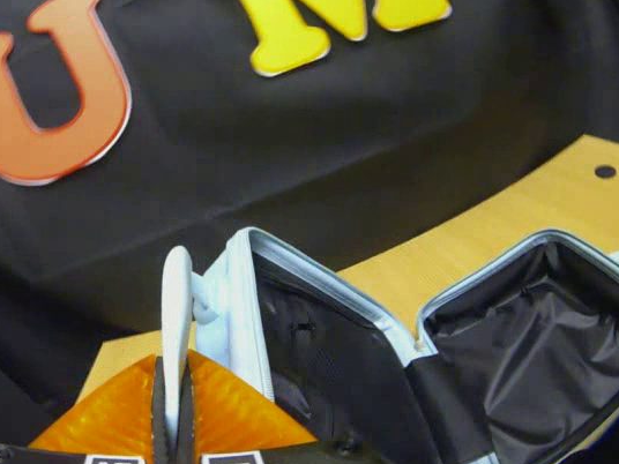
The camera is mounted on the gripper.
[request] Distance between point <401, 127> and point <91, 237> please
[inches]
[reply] Around 19.7 in.
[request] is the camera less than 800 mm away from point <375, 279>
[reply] yes
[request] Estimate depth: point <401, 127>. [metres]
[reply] Depth: 0.519 m.
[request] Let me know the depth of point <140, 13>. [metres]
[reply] The depth is 0.369 m.
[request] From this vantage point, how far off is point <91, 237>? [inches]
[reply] 18.5 in from the camera.
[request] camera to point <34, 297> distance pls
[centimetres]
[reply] 47.9 cm, roughly.
